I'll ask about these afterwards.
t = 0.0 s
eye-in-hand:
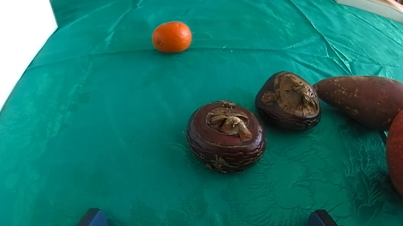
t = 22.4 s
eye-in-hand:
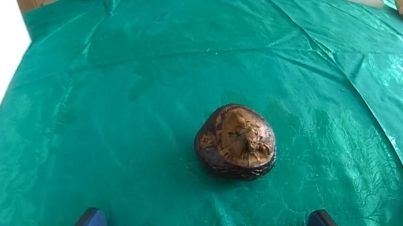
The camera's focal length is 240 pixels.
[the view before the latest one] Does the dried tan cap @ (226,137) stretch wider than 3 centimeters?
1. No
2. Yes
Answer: 2. Yes
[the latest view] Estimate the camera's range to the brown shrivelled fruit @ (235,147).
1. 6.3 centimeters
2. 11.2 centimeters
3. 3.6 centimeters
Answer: 2. 11.2 centimeters
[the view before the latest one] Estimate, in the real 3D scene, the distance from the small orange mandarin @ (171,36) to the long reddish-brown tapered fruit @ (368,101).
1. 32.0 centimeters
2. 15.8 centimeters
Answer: 2. 15.8 centimeters
